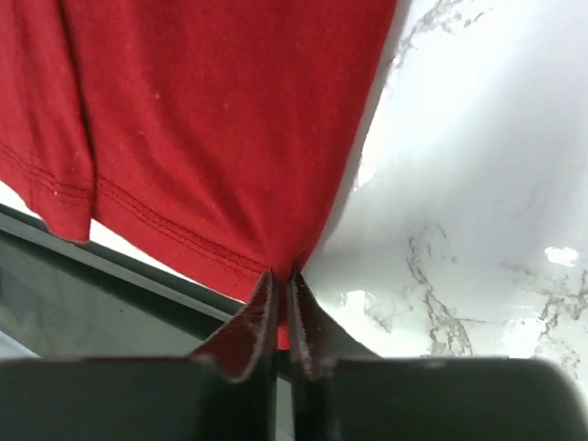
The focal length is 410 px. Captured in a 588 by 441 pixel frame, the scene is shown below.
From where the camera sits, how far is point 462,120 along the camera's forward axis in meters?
0.098

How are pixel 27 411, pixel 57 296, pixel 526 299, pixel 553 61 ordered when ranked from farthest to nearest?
pixel 57 296
pixel 526 299
pixel 553 61
pixel 27 411

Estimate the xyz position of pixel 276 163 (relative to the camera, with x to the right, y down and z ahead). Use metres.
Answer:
(-0.005, -0.017, 0.125)

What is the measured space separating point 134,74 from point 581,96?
0.404 feet

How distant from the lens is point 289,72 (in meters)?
0.110

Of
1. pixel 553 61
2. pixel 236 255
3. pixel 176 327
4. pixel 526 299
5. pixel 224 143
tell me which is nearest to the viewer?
pixel 553 61

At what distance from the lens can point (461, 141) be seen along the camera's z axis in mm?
101

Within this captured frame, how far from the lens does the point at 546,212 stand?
0.098 metres

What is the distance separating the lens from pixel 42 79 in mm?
157

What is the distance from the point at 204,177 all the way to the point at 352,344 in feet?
0.263

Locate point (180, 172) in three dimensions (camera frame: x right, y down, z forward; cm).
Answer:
(-4.0, -1.7, 14.5)

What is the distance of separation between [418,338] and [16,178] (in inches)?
8.01

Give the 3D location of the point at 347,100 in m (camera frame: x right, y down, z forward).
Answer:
(0.014, -0.031, 0.106)

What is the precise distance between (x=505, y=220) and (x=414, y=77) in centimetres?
4.2

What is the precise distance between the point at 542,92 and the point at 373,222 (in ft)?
0.177

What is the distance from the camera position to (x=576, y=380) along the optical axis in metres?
0.113

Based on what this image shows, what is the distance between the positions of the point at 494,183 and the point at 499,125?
0.014 metres

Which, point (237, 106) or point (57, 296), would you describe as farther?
point (57, 296)

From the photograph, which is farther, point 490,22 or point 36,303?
point 36,303

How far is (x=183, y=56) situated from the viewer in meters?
0.123

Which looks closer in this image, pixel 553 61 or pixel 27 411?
pixel 27 411

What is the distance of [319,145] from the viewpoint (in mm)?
115

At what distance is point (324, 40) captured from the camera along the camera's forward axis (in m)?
0.101
